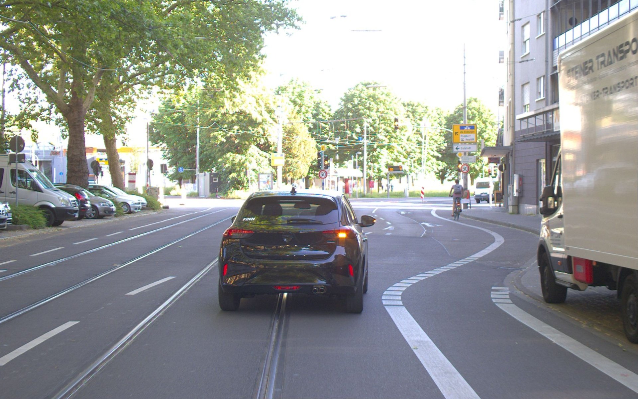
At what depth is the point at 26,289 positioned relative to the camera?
1611 cm

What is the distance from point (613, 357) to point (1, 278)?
10826 millimetres

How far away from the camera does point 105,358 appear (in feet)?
32.9

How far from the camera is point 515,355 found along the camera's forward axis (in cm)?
1040

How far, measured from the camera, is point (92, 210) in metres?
50.0

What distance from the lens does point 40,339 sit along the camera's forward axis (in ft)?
36.2

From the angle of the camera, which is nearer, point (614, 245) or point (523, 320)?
point (614, 245)

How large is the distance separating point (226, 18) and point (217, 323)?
169 ft

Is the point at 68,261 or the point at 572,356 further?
the point at 68,261

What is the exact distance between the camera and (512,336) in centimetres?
1168

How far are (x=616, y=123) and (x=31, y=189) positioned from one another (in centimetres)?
3285

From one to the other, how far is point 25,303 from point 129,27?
99.0 ft

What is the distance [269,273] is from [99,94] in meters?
45.8

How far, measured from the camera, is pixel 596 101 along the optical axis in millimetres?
12195

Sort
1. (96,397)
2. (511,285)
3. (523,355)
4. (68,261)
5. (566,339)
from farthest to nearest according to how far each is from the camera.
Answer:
(68,261) → (511,285) → (566,339) → (523,355) → (96,397)

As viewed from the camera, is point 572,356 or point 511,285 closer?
point 572,356

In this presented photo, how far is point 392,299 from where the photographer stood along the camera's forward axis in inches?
597

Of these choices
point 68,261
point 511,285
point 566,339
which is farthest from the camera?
point 68,261

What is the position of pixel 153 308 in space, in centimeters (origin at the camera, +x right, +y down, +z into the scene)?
(-198, 136, 1385)

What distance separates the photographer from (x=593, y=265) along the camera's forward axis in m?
13.1

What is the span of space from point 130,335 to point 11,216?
22.5m

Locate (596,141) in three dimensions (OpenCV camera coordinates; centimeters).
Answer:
(301, -57, 1224)

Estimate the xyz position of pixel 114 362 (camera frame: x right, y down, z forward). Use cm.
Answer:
(-175, 143, 983)
